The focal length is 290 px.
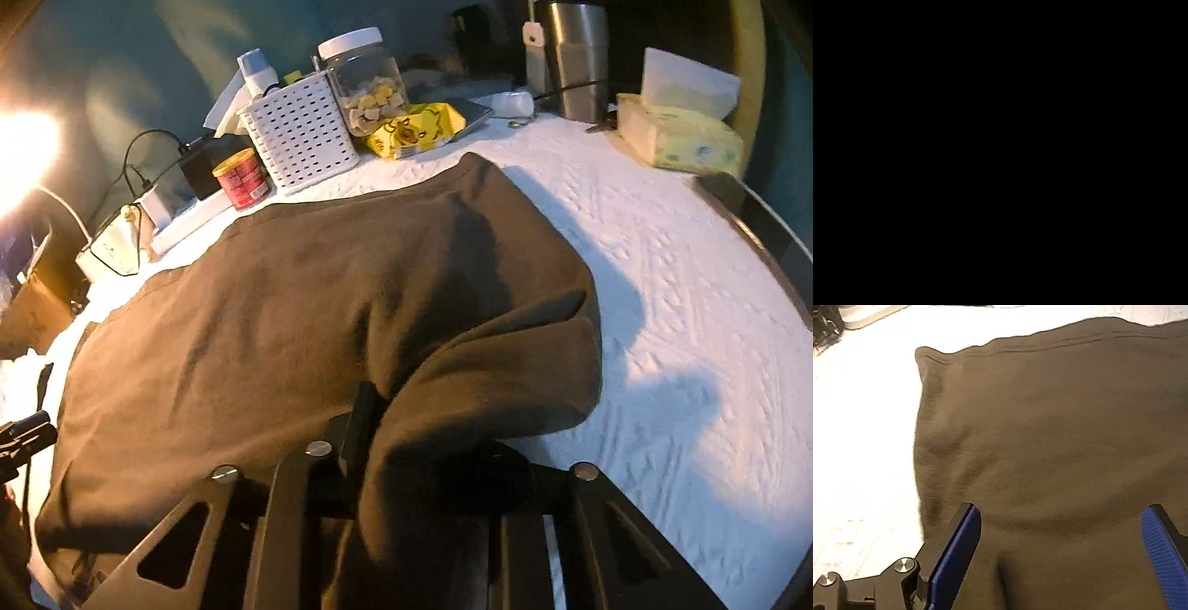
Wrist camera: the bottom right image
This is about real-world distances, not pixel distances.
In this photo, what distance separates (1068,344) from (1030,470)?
0.419ft

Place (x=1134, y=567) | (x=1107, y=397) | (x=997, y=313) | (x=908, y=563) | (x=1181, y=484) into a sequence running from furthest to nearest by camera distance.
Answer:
(x=997, y=313), (x=1107, y=397), (x=1181, y=484), (x=1134, y=567), (x=908, y=563)

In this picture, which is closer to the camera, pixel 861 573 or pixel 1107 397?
pixel 861 573

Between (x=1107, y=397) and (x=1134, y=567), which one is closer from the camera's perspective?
(x=1134, y=567)

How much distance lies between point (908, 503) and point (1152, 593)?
146 mm

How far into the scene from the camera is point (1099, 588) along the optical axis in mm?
127

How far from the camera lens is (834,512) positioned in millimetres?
165

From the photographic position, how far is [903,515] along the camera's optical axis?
163 millimetres

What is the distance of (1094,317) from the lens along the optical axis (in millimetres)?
238

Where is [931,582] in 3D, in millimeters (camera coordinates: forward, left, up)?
(78, 22, -37)

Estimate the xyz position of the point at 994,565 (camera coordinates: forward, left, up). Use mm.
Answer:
(138, 5, -54)

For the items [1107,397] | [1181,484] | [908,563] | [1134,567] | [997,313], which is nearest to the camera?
[908,563]

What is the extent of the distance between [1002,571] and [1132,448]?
110 millimetres

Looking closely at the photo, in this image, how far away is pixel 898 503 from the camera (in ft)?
0.548

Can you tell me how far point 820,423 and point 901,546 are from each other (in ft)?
0.431

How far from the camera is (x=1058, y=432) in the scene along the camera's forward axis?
0.177 m

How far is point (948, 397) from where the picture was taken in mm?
196

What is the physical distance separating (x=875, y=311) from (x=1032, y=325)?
0.185 metres

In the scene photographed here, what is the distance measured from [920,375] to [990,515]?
0.404ft

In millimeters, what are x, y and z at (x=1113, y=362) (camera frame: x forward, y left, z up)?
(210, -90, 78)

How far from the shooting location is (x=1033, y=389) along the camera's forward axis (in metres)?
0.201

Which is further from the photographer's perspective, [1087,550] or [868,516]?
[868,516]

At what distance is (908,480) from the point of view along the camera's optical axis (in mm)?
175
